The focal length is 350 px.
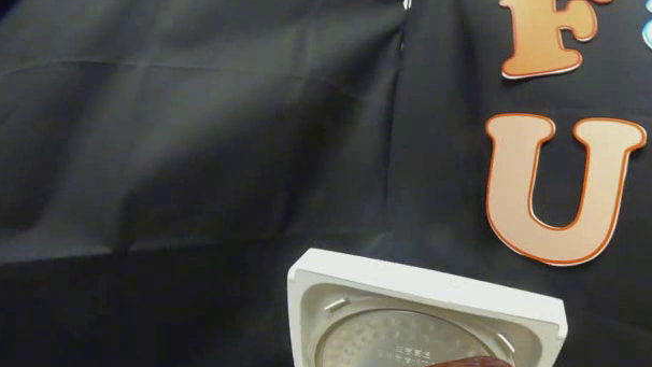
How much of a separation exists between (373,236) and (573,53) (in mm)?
776

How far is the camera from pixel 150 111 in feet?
2.20

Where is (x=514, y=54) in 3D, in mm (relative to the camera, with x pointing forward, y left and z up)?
(631, -379, 349)

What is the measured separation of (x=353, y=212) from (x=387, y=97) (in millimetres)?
407

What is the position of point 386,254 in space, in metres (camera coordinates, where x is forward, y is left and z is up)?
(0.919, -0.166, -0.222)

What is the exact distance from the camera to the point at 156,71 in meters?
0.68

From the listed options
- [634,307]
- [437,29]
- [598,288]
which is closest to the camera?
[634,307]

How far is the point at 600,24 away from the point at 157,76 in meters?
0.92

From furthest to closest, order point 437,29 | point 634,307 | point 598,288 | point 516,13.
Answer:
1. point 437,29
2. point 516,13
3. point 598,288
4. point 634,307

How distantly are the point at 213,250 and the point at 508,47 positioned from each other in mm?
843

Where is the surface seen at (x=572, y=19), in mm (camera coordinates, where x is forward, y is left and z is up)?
(511, -460, 435)

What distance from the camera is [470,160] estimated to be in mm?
711

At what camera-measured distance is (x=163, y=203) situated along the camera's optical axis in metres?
0.69

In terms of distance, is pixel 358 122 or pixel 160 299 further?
pixel 358 122

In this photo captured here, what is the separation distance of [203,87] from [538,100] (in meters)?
0.72

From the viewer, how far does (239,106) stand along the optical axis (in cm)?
80.0

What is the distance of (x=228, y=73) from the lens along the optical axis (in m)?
0.79

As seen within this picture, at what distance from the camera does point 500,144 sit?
2.075 ft

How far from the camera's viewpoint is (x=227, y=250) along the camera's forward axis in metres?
0.78

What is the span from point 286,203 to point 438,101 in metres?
0.48

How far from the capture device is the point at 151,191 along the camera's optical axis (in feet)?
2.19

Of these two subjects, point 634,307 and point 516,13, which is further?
point 516,13

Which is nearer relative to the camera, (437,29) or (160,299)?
(160,299)
